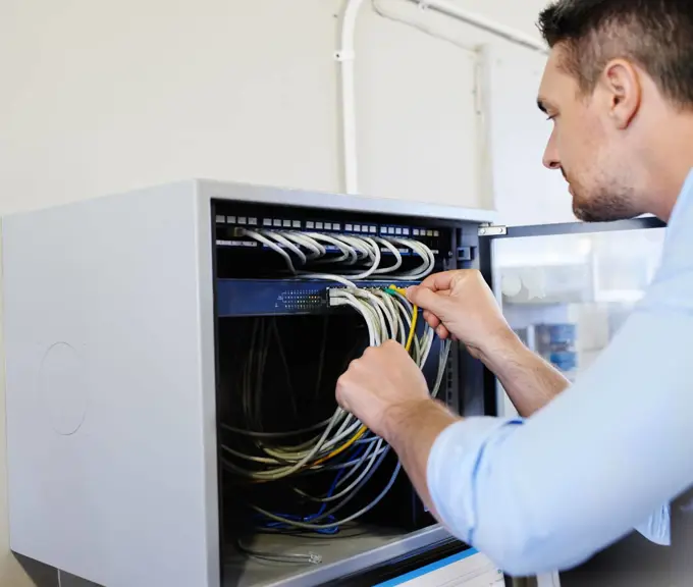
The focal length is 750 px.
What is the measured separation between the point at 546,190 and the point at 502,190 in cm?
28

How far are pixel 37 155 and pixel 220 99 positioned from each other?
0.37 m

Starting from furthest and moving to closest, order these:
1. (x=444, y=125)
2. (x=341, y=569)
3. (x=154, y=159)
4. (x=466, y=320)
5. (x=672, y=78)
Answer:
(x=444, y=125) > (x=154, y=159) > (x=466, y=320) > (x=341, y=569) > (x=672, y=78)

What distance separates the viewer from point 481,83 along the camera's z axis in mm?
1988

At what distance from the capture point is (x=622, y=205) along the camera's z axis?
0.84m

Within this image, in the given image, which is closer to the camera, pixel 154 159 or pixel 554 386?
pixel 554 386

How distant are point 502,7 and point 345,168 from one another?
0.90m

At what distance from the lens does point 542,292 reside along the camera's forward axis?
1.62 metres

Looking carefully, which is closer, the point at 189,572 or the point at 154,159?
the point at 189,572

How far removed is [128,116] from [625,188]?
808 mm

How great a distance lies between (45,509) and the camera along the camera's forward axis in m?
0.99

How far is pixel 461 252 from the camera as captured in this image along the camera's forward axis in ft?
3.78

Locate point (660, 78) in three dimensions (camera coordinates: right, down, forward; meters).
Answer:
(0.31, -0.21, 0.73)

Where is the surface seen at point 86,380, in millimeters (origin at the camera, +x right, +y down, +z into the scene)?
(-317, 106, 916)

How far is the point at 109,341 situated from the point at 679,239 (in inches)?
24.3

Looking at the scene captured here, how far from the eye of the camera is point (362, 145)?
1654mm

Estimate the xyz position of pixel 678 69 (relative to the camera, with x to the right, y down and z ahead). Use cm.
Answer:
(32, -22, 72)

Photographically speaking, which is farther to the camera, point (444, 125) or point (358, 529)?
point (444, 125)

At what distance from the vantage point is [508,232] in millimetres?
1134

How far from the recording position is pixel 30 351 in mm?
1023

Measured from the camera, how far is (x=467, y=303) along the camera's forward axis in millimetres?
1060

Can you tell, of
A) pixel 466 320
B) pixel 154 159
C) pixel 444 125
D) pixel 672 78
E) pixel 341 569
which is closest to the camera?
pixel 672 78

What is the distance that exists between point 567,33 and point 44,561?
36.2 inches
